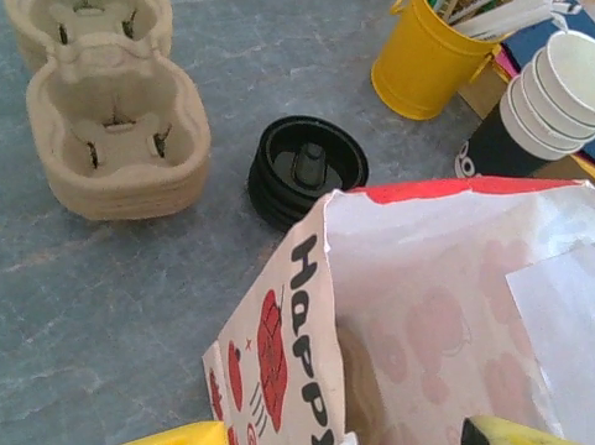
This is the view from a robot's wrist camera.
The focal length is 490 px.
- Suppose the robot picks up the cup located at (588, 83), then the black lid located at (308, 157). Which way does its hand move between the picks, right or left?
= left
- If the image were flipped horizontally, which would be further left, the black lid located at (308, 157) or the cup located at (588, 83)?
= the cup
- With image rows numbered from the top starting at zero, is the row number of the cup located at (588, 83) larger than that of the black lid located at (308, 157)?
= no
